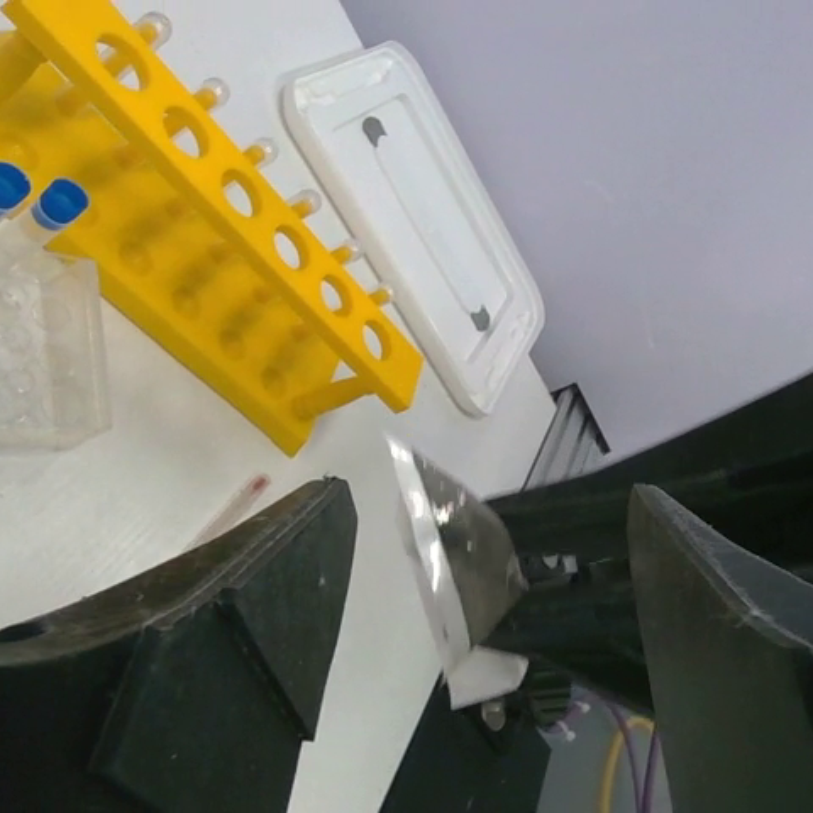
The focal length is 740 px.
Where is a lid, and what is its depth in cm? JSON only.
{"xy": [368, 126], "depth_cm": 58.9}
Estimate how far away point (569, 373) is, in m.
0.809
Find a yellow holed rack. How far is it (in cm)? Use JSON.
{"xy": [239, 246], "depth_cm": 31.4}
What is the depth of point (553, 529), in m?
0.195
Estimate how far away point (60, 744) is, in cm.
5.6
